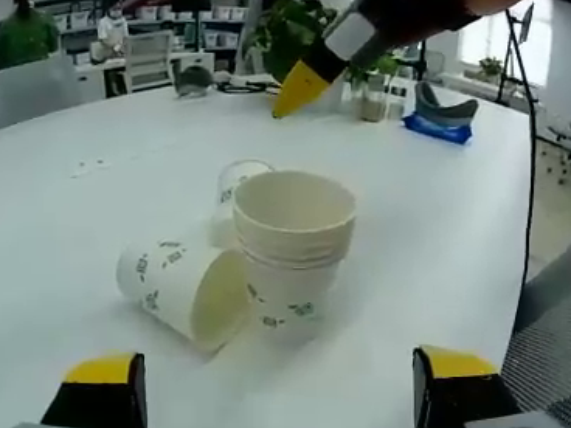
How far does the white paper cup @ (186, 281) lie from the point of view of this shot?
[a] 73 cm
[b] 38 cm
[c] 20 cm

[c] 20 cm

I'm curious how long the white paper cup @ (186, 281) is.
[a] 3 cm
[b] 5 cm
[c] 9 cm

[c] 9 cm

